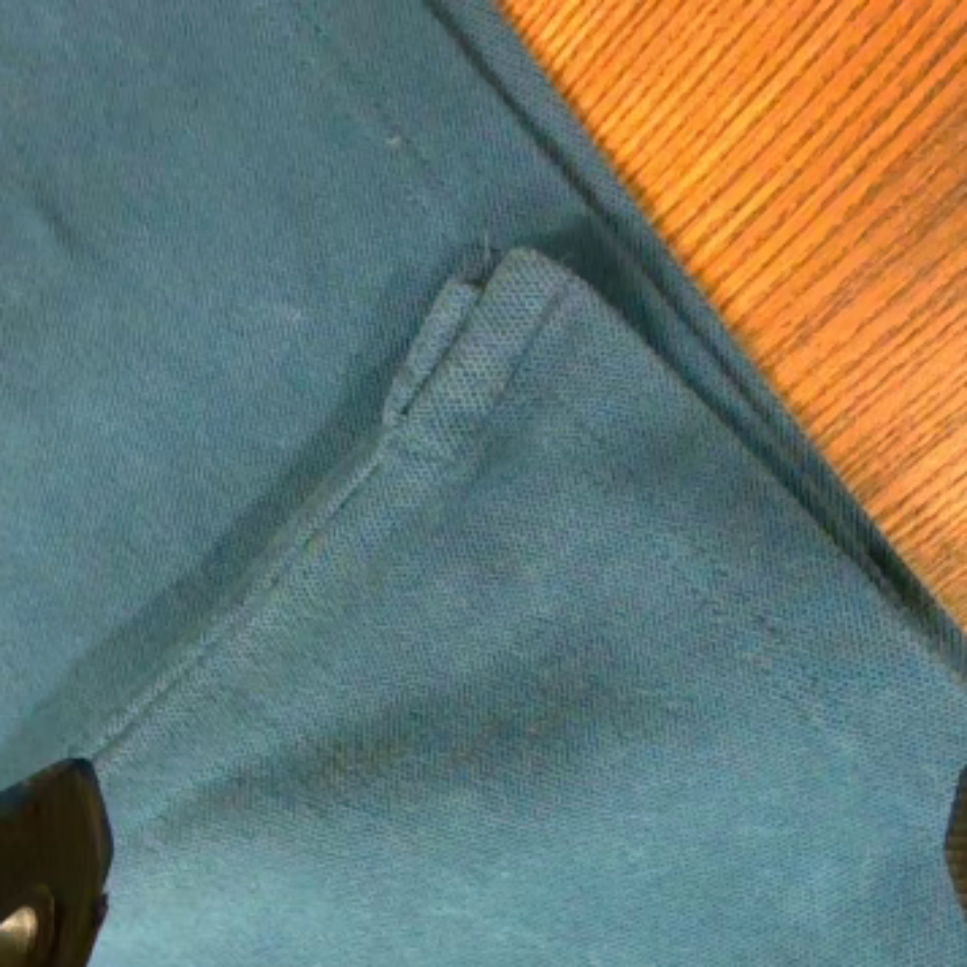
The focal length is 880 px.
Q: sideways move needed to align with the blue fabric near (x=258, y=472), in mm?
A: 56 mm left.
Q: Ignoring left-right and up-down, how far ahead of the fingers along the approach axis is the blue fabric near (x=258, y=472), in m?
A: 0.084 m.
